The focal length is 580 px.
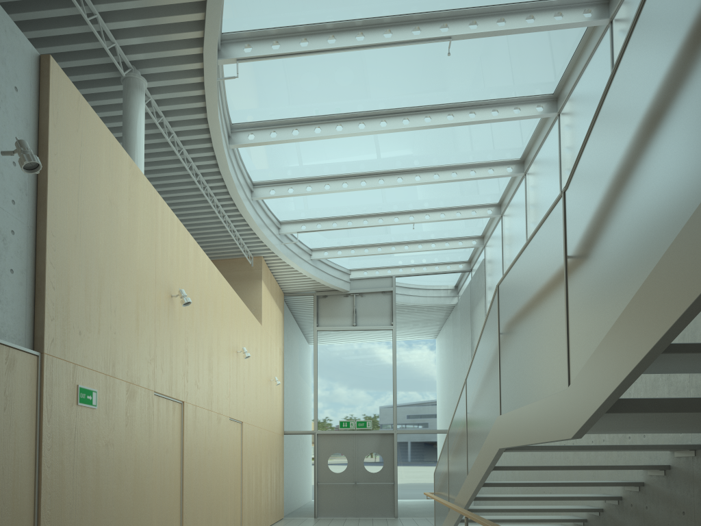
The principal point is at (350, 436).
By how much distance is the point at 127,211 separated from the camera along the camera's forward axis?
5.25m

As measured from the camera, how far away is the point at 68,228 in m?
4.22

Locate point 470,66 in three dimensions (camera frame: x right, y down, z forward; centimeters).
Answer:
(145, -447, 701)

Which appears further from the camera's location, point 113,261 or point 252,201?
point 252,201

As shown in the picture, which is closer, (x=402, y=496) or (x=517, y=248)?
(x=517, y=248)

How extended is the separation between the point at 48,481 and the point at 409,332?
38.1ft

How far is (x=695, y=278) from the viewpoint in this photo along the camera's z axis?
1713 mm

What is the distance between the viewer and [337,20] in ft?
19.9

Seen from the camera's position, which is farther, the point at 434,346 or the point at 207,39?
the point at 434,346

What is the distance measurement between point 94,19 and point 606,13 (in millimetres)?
5115

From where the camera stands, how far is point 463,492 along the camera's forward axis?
6.04m

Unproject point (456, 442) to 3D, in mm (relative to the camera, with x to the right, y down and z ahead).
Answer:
(1211, 56, 6617)

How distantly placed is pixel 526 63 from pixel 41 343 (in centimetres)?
653

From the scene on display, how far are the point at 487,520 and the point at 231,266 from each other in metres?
9.14

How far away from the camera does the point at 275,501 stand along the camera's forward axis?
13.2 m

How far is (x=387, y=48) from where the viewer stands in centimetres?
659

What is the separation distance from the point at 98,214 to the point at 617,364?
4192 mm

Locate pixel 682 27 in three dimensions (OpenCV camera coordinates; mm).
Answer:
(1031, -1272, 1807)

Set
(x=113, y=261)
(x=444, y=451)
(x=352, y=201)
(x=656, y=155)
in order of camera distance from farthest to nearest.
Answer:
(x=352, y=201) → (x=444, y=451) → (x=113, y=261) → (x=656, y=155)

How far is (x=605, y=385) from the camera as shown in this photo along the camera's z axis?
2.37 metres

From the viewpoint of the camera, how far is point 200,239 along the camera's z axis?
35.0 feet

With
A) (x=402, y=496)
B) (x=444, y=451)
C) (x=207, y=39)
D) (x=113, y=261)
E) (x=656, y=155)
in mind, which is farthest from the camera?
(x=402, y=496)

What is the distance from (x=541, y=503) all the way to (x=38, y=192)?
24.0ft
